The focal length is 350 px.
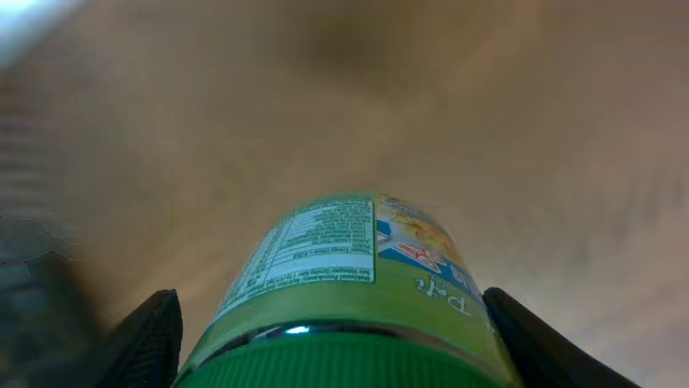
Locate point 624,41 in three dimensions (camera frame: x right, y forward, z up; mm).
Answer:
(228, 279, 121)

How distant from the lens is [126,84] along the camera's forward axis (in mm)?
354

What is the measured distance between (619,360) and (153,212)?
43.2 cm

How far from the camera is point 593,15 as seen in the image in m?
0.282

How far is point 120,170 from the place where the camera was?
355 millimetres

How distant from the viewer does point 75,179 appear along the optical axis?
1.193 ft

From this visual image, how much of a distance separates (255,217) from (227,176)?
0.048 metres

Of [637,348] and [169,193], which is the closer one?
[637,348]

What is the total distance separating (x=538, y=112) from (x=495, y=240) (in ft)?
0.369

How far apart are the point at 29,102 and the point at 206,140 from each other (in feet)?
0.700

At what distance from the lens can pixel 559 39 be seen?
287mm

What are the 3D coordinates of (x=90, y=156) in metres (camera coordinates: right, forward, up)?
(-0.261, 0.361, 0.037)

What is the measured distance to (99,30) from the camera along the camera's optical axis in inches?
14.16

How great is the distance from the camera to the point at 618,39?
27.9cm

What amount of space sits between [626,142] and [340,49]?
25.0 centimetres

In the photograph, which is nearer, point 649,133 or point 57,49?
point 649,133

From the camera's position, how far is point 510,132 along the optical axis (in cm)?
29.2

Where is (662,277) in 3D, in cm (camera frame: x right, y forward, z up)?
(25.3, 27.3, -6.7)

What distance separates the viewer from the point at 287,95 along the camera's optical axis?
0.325 metres

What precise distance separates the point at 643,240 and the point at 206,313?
1.262 ft

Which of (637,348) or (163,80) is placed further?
(163,80)
